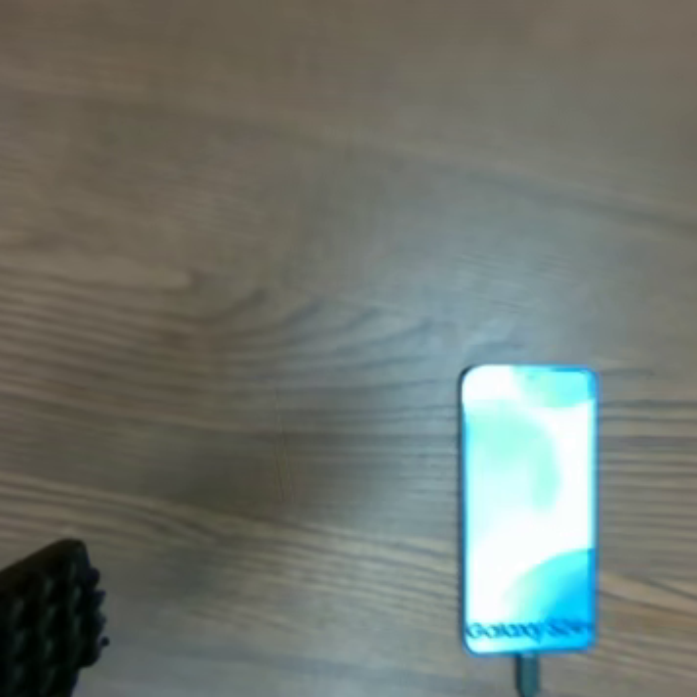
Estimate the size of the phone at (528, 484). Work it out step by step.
Actual span ≈ 15.8 cm
Endpoints: (528, 367), (528, 652)
Apparent span = 652 - 367 = 285 px
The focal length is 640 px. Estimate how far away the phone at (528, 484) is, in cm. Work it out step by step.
Depth = focal length · actual span / apparent span = 640 · 15.8 / 285 = 35.5 cm
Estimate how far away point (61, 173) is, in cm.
33.5
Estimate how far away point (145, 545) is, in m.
0.34
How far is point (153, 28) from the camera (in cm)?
34.3
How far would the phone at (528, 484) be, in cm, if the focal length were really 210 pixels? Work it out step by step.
Depth = focal length · actual span / apparent span = 210 · 15.8 / 285 = 11.6 cm
